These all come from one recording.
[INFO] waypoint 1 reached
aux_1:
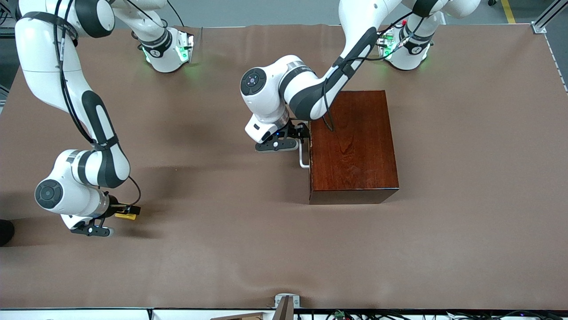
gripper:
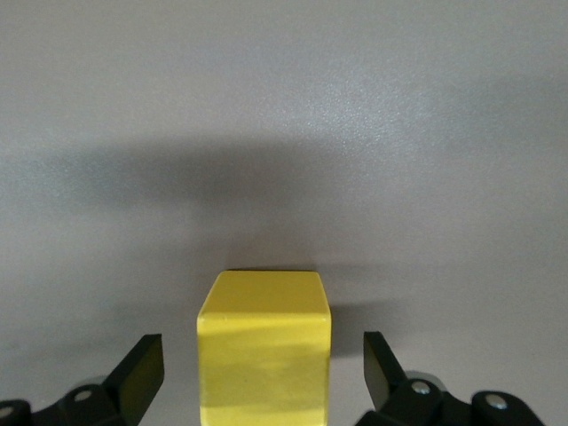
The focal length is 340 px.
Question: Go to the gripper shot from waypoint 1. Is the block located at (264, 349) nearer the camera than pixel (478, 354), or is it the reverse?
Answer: The block located at (264, 349) is nearer the lens.

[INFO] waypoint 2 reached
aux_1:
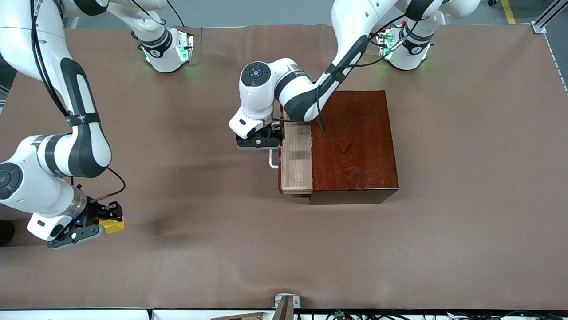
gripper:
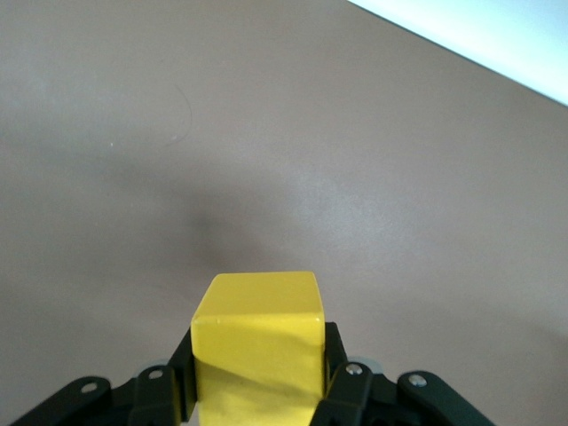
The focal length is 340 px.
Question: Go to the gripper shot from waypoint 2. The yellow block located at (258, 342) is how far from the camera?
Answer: The yellow block located at (258, 342) sits about 13 centimetres away.

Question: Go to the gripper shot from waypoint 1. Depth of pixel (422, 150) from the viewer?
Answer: I'd say 16 centimetres.

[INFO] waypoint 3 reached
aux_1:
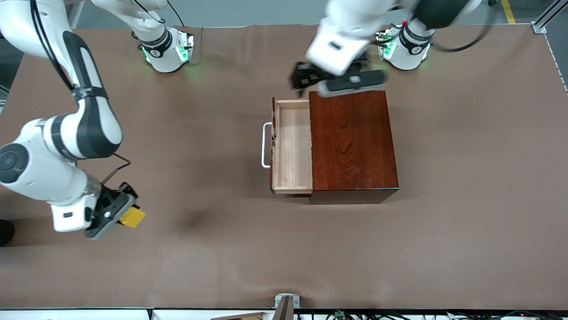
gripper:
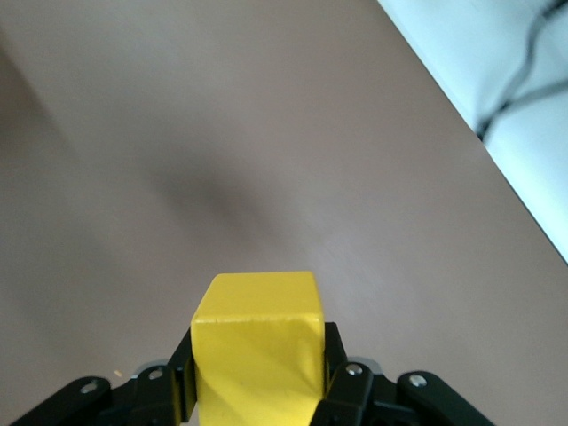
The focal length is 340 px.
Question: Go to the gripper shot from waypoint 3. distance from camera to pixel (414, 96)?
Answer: Pixel (414, 96) sits about 38 centimetres away.

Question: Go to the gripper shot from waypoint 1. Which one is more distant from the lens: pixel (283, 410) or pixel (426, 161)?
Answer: Looks like pixel (426, 161).

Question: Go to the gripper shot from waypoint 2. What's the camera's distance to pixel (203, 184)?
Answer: I'd say 32 centimetres.

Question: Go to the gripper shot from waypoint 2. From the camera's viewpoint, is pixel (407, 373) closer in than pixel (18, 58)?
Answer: Yes

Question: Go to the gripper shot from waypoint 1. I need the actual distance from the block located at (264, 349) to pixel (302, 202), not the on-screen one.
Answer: Close to 7 centimetres.

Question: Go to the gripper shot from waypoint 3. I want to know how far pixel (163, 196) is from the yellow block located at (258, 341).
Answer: 29 centimetres or so.

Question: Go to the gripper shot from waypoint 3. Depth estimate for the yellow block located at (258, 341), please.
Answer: Roughly 13 centimetres.

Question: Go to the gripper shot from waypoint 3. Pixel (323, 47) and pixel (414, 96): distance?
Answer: Looks like 12 centimetres.

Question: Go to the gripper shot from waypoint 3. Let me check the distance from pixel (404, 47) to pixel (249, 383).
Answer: roughly 39 centimetres

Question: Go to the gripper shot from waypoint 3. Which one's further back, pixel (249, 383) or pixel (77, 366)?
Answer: Probably pixel (77, 366).

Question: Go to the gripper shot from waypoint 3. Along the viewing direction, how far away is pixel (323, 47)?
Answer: Close to 38 centimetres.

